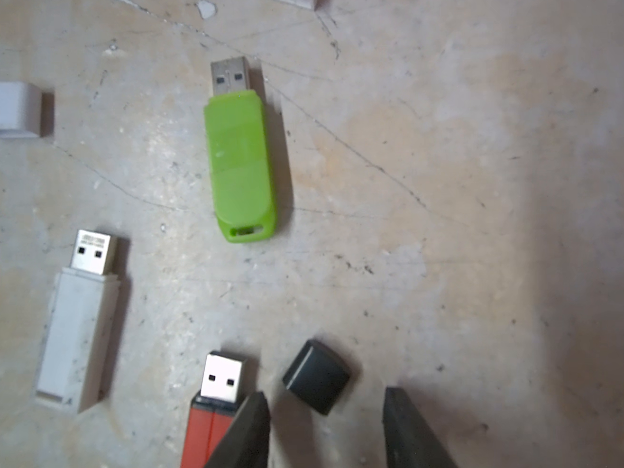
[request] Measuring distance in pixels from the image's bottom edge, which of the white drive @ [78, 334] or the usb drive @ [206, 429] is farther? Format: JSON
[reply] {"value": "the white drive"}
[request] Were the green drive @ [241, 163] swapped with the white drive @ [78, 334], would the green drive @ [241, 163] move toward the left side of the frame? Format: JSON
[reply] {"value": "yes"}
